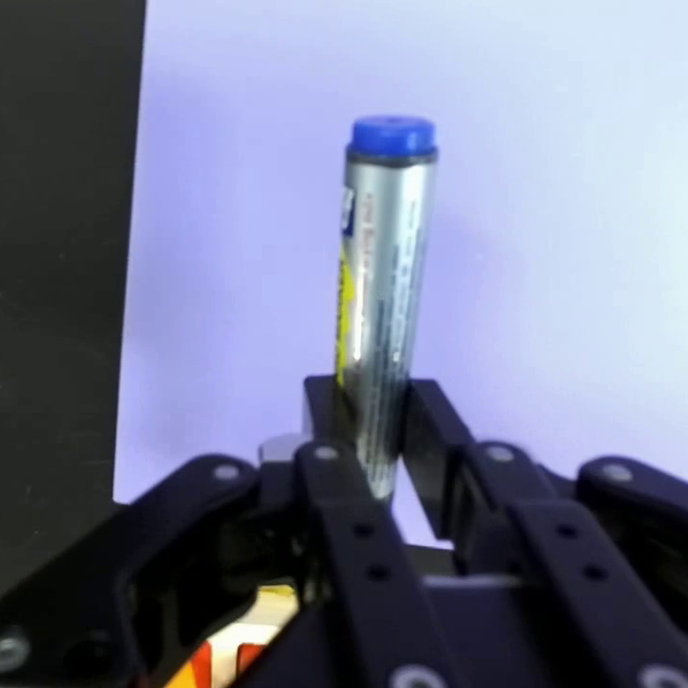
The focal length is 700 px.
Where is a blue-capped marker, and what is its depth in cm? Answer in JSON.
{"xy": [393, 144], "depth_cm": 13.1}
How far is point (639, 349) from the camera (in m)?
0.231
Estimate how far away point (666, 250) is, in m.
0.215
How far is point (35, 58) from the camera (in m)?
0.196
